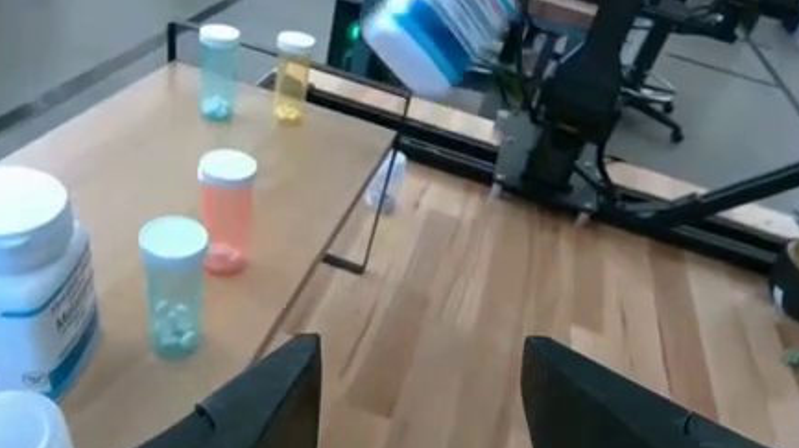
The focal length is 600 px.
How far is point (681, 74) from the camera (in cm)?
373.2
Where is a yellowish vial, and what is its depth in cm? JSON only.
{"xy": [294, 43], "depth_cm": 41.7}
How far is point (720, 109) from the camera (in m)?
3.385
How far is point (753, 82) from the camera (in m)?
3.920
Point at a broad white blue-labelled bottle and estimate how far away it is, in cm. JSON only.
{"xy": [441, 17], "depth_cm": 31.3}
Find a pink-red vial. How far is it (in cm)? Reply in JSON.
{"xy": [224, 165], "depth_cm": 28.1}
